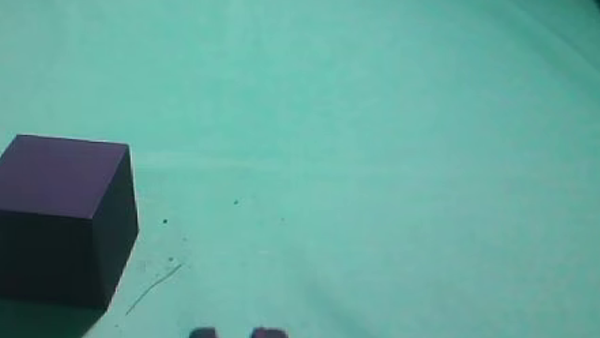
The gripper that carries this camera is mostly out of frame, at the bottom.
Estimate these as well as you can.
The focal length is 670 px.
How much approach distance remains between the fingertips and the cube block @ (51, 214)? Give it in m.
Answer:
0.135
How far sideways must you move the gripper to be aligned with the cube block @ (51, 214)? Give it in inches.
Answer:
left 2.7
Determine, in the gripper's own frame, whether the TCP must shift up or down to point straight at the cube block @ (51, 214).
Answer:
down
